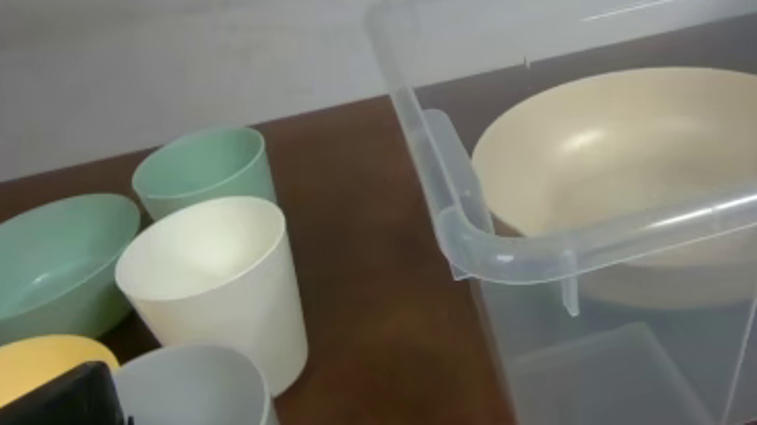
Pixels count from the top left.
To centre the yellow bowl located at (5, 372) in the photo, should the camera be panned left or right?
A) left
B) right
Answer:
A
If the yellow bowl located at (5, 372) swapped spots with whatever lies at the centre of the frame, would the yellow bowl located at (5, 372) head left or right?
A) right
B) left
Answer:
A
